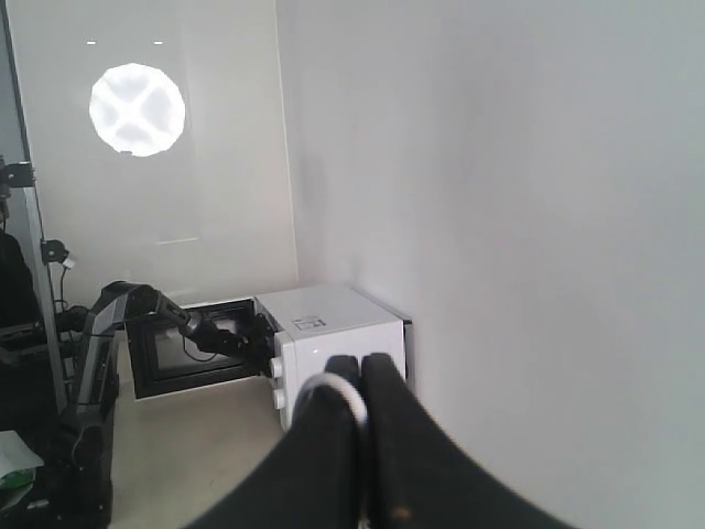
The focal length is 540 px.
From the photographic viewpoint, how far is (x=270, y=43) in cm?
202.0

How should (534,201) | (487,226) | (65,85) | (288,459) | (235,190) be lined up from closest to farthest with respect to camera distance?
(288,459), (534,201), (487,226), (65,85), (235,190)

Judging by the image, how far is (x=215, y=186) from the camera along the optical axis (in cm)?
206.8

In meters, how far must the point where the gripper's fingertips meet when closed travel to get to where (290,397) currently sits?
1.15

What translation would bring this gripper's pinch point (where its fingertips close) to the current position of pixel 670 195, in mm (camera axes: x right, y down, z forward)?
(355, -87, 492)

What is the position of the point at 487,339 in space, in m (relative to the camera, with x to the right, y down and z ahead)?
(0.252, 0.179, 1.004)

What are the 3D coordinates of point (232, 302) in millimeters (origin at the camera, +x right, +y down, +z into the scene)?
(-353, 179, 1632)

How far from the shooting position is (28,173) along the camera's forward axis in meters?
1.44

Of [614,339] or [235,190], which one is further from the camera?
[235,190]

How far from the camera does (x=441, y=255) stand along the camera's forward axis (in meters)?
1.12

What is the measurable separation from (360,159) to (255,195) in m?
0.80

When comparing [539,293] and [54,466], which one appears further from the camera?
[54,466]

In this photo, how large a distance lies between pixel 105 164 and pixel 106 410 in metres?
0.98

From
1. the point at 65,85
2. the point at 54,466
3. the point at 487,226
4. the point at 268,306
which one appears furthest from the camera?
the point at 65,85

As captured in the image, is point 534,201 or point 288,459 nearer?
point 288,459

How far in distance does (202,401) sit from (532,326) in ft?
3.26

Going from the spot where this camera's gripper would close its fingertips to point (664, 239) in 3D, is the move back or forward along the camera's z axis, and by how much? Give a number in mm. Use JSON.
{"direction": "forward", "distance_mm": 508}

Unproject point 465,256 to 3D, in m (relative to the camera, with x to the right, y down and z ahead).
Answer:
(0.218, 0.025, 1.032)

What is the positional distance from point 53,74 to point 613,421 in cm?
188.2

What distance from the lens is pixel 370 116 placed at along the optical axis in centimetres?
133.6

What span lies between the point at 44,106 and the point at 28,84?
0.265 feet

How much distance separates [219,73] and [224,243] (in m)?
0.63

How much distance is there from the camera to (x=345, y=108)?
1.49m

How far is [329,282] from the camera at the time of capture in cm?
185.5

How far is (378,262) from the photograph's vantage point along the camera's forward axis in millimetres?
1432

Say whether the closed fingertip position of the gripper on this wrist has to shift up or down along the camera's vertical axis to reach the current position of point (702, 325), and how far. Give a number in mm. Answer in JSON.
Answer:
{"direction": "down", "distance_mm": 57}

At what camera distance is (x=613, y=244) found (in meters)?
0.70
